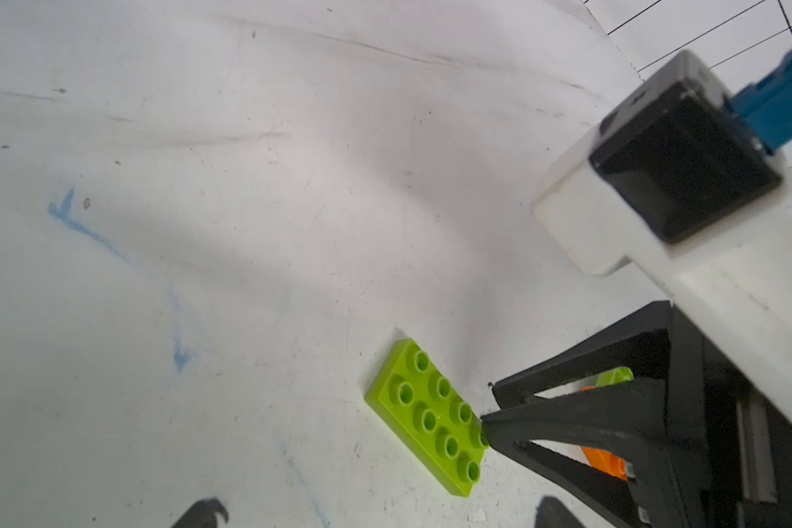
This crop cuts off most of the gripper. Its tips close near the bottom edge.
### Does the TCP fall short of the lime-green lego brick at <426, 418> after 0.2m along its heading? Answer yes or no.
no

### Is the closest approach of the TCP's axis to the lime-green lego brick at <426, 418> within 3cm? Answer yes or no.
no

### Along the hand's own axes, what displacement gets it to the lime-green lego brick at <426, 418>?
right 0.031m / down 0.050m / forward 0.076m

